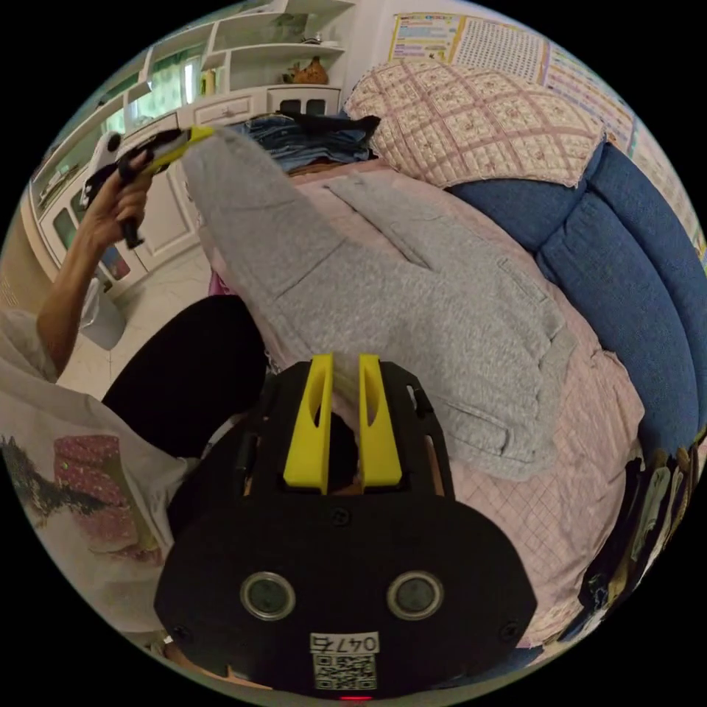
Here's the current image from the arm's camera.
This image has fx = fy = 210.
Query: Does the camera see the point at (180, 277) at a greater distance than the point at (335, 340)?
(A) Yes
(B) No
Result: A
Query: how far between the point at (456, 247) and the point at (194, 374)
(A) 71.7 cm
(B) 128.4 cm
(C) 40.0 cm
Result: A
Query: How far away does the point at (456, 247) sit from the point where this was shot?
(A) 49.9 cm
(B) 146.6 cm
(C) 102.4 cm
(D) 71.5 cm
Result: A
Query: I'd like the distance from the camera to the point at (512, 509).
(A) 93.8 cm
(B) 25.4 cm
(C) 48.8 cm
(D) 13.2 cm
Result: B
Query: How far from the camera would you say the point at (214, 391) is?
(A) 22.9 cm
(B) 33.9 cm
Result: B
Query: Quick one: depth of the point at (194, 374)?
(A) 68.2 cm
(B) 146.5 cm
(C) 31.7 cm
Result: C
Query: The point at (212, 371) is how far from the camera?
(A) 14.1 cm
(B) 9.1 cm
(C) 33.8 cm
(D) 21.8 cm
Result: C
